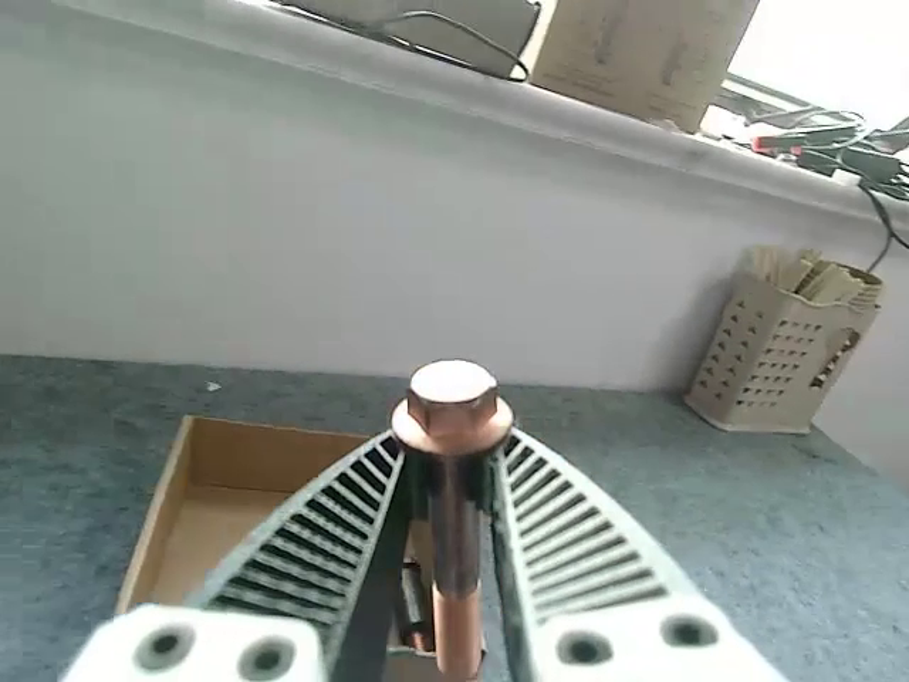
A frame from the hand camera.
Q: Do you know how wide the slotted beige holder is? Measure in m. A rough figure will do.
A: 0.13 m
Q: Can you tell how far the copper bolt is from the camera? Measure in m. A rough figure will do.
A: 0.12 m
